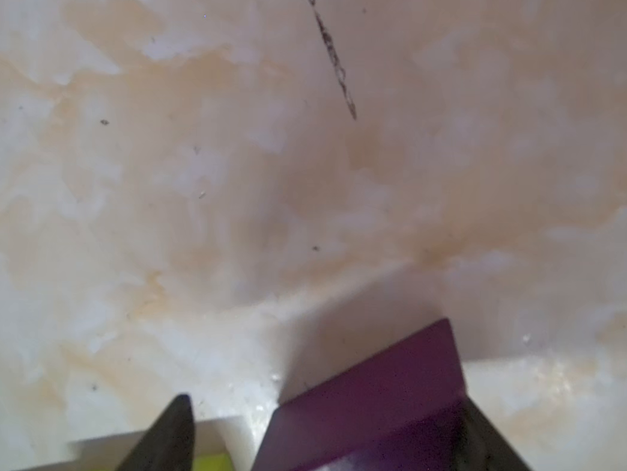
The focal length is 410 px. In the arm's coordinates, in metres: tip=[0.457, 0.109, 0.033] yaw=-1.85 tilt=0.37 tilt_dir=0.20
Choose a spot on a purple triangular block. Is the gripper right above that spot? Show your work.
Purple triangular block: pixel (352, 456)
Going straight down, the gripper lands at: (310, 425)
Offset right in the image ~ 0.010 m
Offset up in the image ~ 0.000 m
Image right, in the arm's axes = (cos(yaw), sin(yaw)) = (cos(-1.85), sin(-1.85)) = (-0.276, -0.961)
Image up, in the arm's axes = (-sin(yaw), cos(yaw)) = (0.961, -0.276)
Move = offset right * image right + offset up * image up = 0.010 * (-0.276, -0.961) + 0.000 * (0.961, -0.276) = (-0.003, -0.010) m
Goal = tip + move = (0.457, 0.109) + (-0.003, -0.010) = (0.454, 0.099) m
Distance to move = sqrt((-0.003)**2 + (-0.010)**2) = 0.010 m
Lined up (within 0.02 m)? 0.010 < 0.02, so yes
